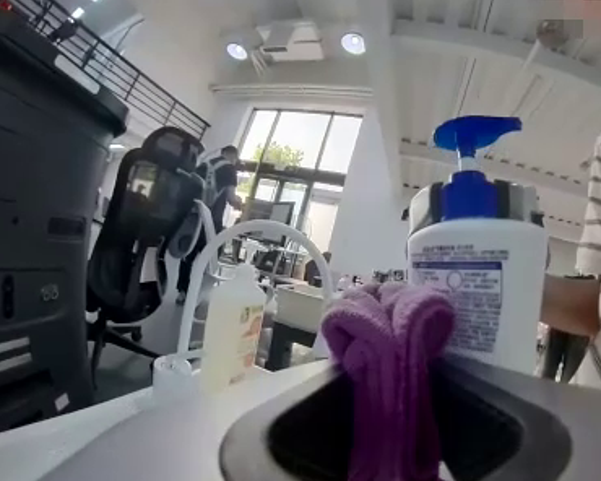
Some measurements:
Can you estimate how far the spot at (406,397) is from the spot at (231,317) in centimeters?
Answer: 41.7
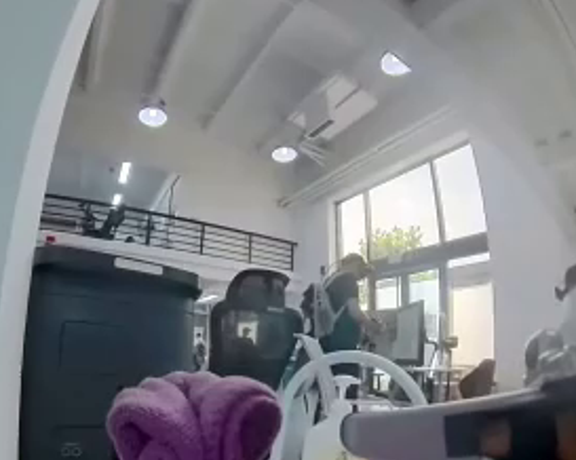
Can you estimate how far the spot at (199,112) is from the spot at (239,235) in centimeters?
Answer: 282.2
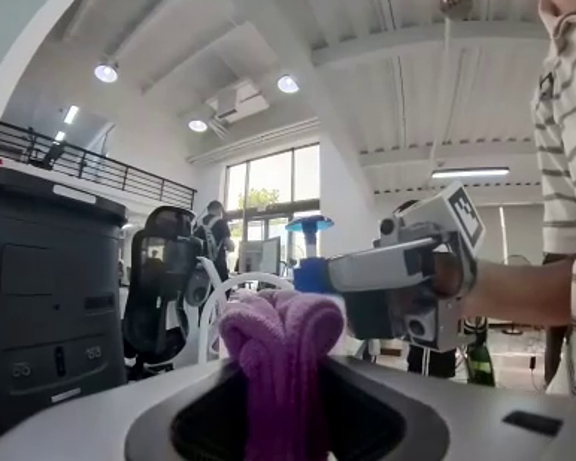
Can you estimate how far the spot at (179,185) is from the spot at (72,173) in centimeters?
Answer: 320.0
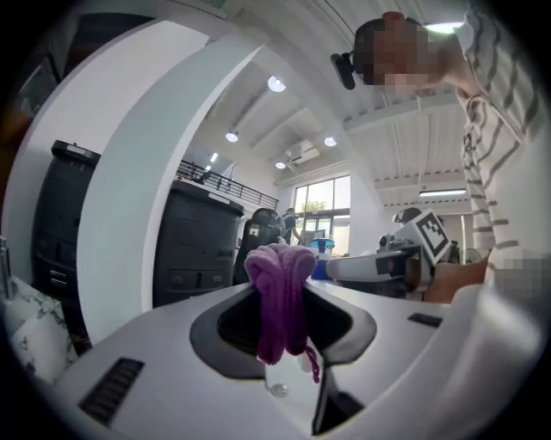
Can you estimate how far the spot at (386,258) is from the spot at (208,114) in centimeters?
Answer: 731.2
